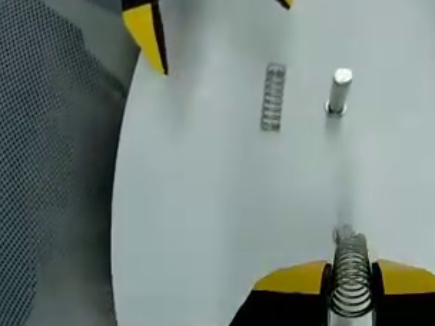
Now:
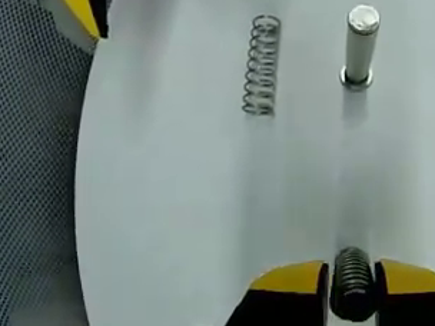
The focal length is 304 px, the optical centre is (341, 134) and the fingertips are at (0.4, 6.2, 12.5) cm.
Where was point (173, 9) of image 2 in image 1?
[202, 50]
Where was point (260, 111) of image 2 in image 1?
[271, 128]
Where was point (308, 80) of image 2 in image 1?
[304, 108]
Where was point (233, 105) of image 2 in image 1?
[252, 124]
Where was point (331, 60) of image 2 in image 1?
[319, 94]
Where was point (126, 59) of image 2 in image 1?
[163, 87]
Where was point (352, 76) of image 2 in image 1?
[333, 108]
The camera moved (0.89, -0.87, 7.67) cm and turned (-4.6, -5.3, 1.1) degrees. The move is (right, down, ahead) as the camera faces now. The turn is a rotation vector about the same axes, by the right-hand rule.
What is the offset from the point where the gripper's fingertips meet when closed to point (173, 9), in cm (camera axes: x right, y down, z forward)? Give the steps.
Match in image 1: (202, 50)
Lens distortion: too large to triangulate
Depth by eye: about 16.4 cm
Right of the camera: about -10.9 cm
Down from the camera: about -8.1 cm
Offset = (right, down, depth) - fingertips = (-10.9, -8.1, 16.4) - (0.4, 6.2, 12.5) = (-11.3, -14.3, 3.9) cm
Is that point where the fingertips would close? no
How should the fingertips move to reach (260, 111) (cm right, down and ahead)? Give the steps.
Match in image 1: (271, 128)
Lens distortion: small
Corrected for the turn = (271, 128) rotated by (4.6, 5.3, -1.1) degrees = (300, 105)
Shift in x = 300 - 260 = 40 px
Pixels from centre = 300 - 341 = -41 px
Depth = (focal length * move right - pixels from centre * move ahead) / shift = (304 * 0.89 - (-41) * 7.67) / 40 = (270.56 - (-314.47)) / 40 = 585.03 / 40 = 14.6 cm
Right of the camera = (x - centre x) * depth / focal length = (260 - 341) * 14.6 / 304 = -3.9 cm
Down from the camera = (y - centre y) * depth / focal length = (111 - 134) * 14.6 / 304 = -1.1 cm
Offset = (right, down, depth) - fingertips = (-3.9, -1.1, 14.6) - (0.4, 6.2, 12.5) = (-4.3, -7.3, 2.1) cm
Is that point where the fingertips would close? no
